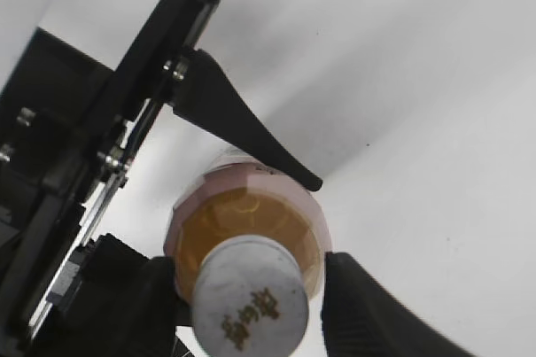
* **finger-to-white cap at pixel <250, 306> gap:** 2.5 cm
